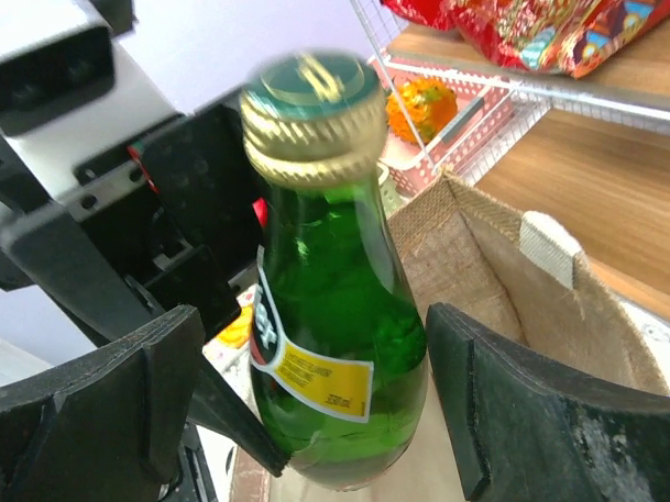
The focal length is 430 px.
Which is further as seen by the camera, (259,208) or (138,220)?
(259,208)

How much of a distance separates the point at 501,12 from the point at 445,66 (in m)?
0.078

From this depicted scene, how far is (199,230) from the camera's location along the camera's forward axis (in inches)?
7.42

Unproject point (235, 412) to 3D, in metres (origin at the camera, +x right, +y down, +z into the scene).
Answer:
(-0.035, 0.058, 0.152)

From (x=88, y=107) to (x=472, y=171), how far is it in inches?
20.98

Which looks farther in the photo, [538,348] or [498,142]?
[498,142]

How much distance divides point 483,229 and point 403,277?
0.597 ft

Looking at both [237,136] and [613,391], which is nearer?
[613,391]

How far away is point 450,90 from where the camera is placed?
633mm

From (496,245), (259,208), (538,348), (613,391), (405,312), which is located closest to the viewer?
(613,391)

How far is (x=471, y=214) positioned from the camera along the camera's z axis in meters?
0.287

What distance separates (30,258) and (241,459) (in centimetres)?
18.9

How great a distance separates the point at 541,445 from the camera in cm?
6.9

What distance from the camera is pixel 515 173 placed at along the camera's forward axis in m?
0.564

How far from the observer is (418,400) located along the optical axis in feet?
0.467

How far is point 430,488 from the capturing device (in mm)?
394

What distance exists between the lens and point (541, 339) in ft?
1.258

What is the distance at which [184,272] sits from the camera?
0.189 metres

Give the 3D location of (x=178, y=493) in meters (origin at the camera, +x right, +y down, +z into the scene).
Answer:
(-0.210, 0.327, 0.569)

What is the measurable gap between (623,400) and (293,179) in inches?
2.71

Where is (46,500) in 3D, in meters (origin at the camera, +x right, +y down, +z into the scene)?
(-0.047, 0.041, 0.069)

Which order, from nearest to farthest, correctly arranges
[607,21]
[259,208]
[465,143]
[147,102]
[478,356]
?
1. [478,356]
2. [147,102]
3. [259,208]
4. [607,21]
5. [465,143]

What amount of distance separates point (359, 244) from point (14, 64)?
4.27 inches
